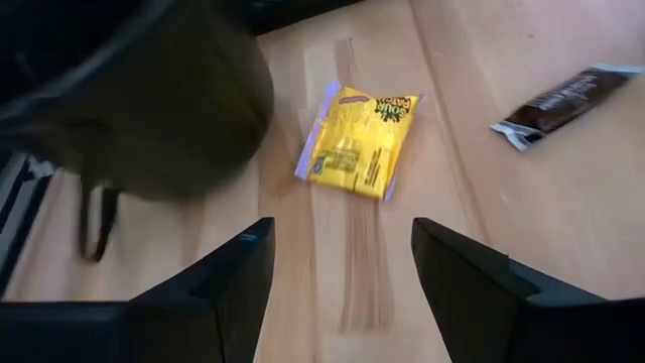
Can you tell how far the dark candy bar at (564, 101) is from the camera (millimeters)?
190
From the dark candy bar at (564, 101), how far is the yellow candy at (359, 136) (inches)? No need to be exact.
5
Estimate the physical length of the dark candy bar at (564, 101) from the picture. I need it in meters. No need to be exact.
0.08
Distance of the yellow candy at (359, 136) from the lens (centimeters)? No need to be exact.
22
